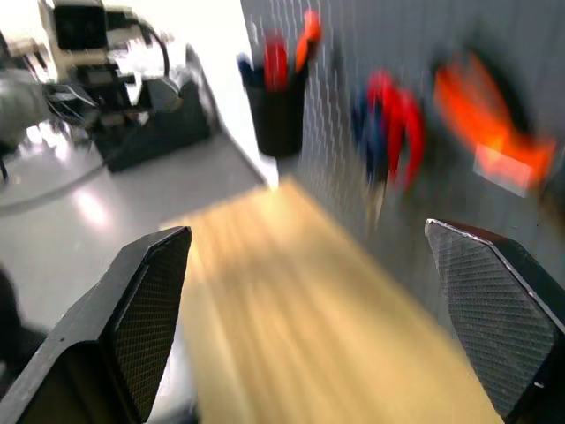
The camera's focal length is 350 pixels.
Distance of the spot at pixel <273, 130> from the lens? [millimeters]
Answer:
Approximately 421 mm.
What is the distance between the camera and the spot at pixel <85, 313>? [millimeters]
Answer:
62 mm, roughly.
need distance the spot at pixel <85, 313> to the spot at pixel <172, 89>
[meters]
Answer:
Around 0.334 m.
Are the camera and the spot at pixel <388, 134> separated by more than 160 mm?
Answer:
Yes
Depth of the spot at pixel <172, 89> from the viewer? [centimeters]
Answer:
It's 35.5 cm away.
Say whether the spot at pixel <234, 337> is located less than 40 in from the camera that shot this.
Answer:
Yes
